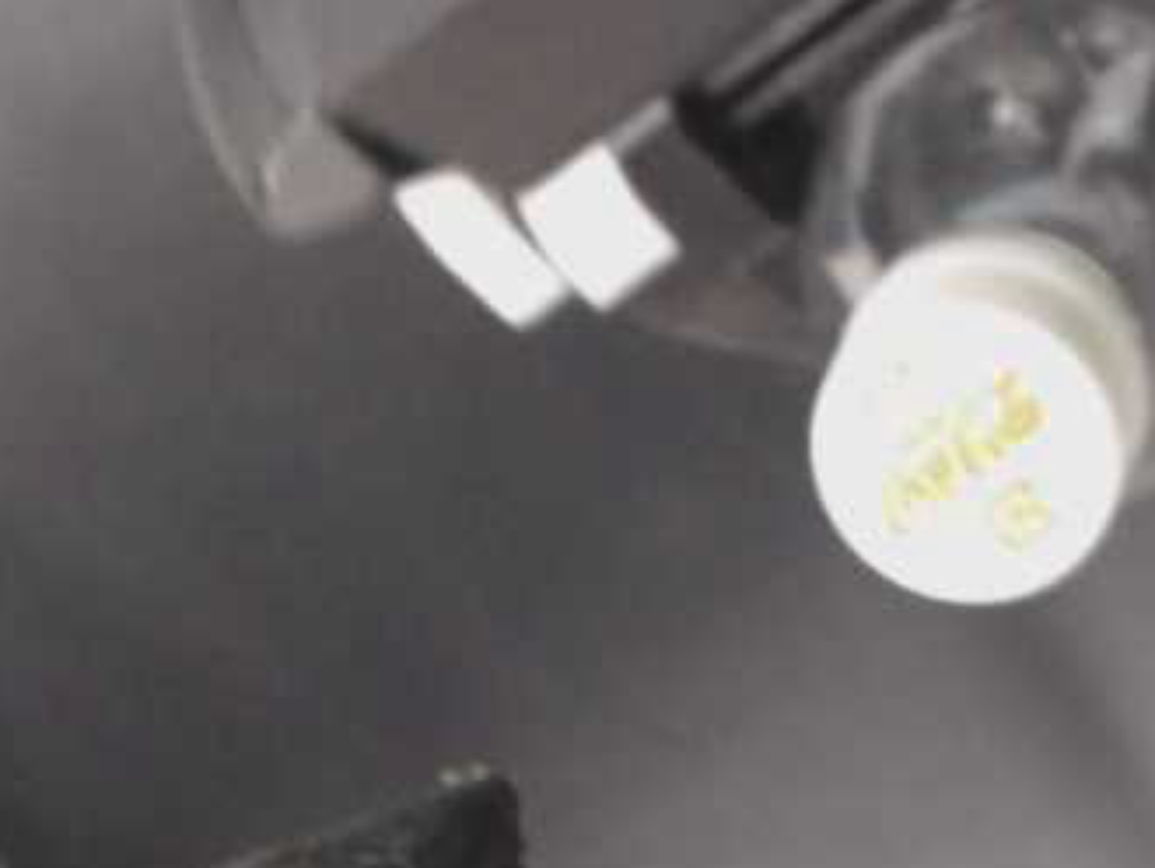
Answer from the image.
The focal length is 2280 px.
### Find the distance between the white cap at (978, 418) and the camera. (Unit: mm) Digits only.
223

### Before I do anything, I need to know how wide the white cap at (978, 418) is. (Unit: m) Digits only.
0.032

